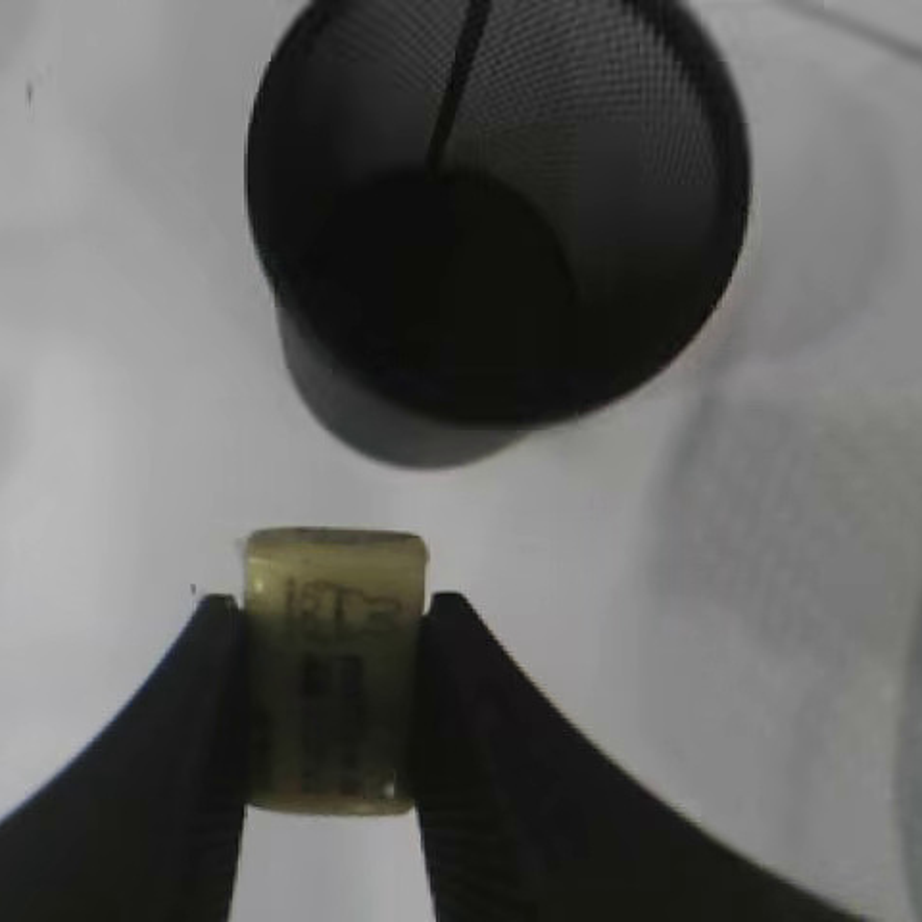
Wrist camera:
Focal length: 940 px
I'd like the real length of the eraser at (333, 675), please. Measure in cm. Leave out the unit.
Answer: 3.4
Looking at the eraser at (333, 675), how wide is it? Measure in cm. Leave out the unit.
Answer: 1.8
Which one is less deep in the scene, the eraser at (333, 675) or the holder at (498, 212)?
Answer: eraser
